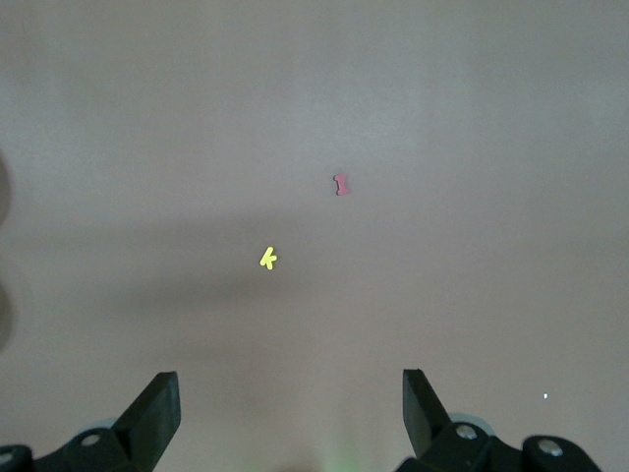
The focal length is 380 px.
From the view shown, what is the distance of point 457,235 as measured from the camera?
635mm

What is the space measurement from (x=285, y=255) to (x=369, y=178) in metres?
0.184

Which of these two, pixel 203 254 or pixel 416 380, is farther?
pixel 203 254

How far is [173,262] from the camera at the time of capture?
62.0 cm

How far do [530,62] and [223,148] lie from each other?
1.631ft

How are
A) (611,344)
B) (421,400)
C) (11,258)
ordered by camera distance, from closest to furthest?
(421,400)
(11,258)
(611,344)

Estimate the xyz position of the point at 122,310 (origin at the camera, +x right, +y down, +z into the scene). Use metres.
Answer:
(-0.325, 0.121, 0.631)

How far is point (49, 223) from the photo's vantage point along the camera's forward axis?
59.9 centimetres

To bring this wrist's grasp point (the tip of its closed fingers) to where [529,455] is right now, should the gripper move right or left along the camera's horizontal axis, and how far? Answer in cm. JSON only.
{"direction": "right", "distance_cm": 6.4}

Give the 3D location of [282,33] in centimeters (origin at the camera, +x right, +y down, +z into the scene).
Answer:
(-5.1, -30.4, 56.4)

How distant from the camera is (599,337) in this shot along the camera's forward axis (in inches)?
26.72

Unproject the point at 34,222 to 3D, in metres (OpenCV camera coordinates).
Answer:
(-0.447, -0.024, 0.597)

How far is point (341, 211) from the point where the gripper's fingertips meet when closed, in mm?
468

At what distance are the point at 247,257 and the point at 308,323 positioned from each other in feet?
0.502

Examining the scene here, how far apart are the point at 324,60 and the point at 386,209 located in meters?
0.250

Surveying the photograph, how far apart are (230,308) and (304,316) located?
0.409 feet

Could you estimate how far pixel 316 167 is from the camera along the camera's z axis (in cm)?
60.3

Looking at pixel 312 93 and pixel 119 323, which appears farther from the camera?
pixel 119 323

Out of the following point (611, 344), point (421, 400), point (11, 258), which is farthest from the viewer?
point (611, 344)

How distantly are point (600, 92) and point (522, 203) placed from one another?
8.15 inches

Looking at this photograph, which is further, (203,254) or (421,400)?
(203,254)

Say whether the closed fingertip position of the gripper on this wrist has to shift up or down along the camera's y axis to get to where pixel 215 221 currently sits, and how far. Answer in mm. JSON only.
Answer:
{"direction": "up", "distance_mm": 85}

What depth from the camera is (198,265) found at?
2.044ft

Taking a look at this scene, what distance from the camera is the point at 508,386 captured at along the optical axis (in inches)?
27.12

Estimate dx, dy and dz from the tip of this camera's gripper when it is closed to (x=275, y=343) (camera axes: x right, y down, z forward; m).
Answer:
(-0.060, 0.123, 0.490)

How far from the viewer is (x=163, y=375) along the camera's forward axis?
0.149 m

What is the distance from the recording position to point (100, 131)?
0.577m
